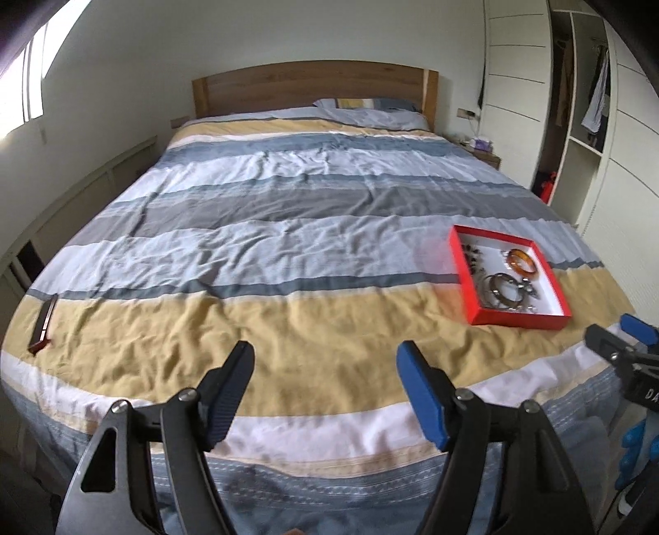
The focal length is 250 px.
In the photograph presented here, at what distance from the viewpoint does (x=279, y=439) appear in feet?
0.67

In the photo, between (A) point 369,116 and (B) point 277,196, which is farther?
(A) point 369,116

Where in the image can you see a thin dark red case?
(43, 319)

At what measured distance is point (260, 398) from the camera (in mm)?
236

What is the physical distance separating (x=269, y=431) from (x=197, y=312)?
18.6cm

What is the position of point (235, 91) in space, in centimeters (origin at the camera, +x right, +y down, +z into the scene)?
(-65.9, -135.7, 138.9)

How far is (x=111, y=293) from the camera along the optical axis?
1.108ft

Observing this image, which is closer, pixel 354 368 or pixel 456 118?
pixel 354 368

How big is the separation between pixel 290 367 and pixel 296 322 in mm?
67

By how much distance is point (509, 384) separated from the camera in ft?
0.75

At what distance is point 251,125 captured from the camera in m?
1.24

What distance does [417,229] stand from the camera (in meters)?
0.47

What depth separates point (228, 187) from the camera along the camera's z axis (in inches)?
25.43

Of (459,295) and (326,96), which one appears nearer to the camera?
(459,295)

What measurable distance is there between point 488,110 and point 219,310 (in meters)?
2.36

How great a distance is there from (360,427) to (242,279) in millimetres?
269

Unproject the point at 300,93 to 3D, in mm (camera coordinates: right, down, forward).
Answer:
(-184, -1309, 1452)

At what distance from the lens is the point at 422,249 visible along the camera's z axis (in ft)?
1.41
